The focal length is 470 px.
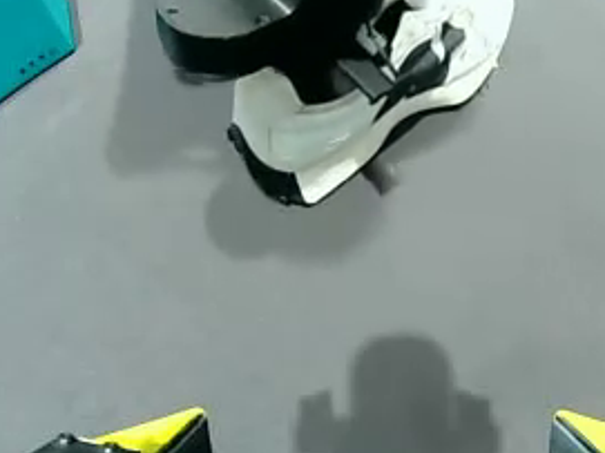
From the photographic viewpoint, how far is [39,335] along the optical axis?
1.153 ft

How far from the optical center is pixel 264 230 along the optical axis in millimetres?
359

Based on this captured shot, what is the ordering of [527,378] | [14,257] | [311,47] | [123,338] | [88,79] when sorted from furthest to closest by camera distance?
1. [88,79]
2. [14,257]
3. [123,338]
4. [527,378]
5. [311,47]

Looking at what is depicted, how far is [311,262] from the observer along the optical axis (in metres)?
0.35

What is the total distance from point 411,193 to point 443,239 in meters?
0.04

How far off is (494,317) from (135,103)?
1.198 ft

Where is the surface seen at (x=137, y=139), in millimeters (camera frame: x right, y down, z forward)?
(-151, -78, 405)

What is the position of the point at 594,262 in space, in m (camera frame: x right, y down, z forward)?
(0.226, 0.027, 0.317)

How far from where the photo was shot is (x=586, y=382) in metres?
0.29

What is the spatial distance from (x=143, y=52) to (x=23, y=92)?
157 millimetres

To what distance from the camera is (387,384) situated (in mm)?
307

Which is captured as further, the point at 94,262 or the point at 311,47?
the point at 94,262

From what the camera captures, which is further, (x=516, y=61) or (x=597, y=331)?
(x=516, y=61)

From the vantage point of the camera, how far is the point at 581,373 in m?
0.29

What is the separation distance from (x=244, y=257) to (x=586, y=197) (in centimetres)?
27.9

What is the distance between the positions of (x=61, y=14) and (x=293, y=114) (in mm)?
350

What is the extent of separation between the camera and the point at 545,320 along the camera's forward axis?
30.8 centimetres

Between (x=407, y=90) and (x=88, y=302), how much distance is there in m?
0.30

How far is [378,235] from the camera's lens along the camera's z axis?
0.35 meters

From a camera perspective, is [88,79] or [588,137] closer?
[588,137]

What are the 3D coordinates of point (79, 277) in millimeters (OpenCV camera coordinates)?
(-190, 39, 364)

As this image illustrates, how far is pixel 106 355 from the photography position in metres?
0.34

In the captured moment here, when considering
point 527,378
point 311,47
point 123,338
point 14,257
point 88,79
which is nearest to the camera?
point 311,47
